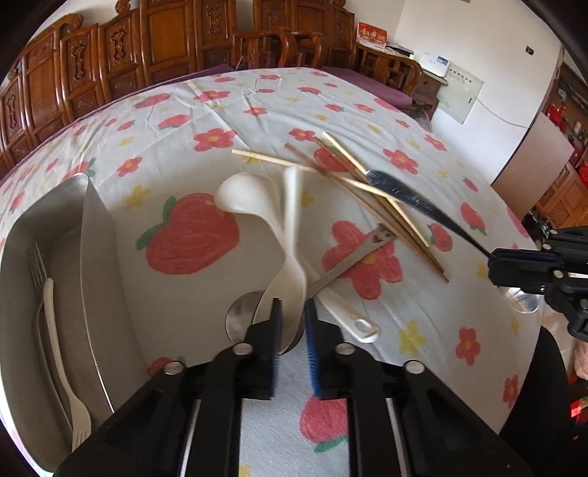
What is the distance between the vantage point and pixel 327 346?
82mm

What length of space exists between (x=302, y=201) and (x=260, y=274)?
0.256ft

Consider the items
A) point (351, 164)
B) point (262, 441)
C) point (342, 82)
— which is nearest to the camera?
point (262, 441)

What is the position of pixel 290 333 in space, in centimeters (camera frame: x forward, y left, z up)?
(12.0, 0.2, -4.7)

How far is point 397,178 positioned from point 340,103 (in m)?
0.227

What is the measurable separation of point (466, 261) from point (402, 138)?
0.755 feet

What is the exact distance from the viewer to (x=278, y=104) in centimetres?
31.2

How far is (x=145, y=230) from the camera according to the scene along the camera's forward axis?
0.157m

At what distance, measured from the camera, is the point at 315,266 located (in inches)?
6.28

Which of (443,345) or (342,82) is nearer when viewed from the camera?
(443,345)

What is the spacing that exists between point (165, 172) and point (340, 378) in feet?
0.760

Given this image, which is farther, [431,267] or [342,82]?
[342,82]

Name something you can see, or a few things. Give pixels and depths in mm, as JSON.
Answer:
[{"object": "white spoon", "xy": [290, 235], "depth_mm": 159}]

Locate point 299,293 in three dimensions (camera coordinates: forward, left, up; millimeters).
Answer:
(135, -3, -27)

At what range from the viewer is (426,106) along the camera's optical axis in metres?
1.189

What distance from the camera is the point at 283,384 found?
0.114 meters

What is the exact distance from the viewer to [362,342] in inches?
4.85

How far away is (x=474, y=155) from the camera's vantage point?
113.8cm
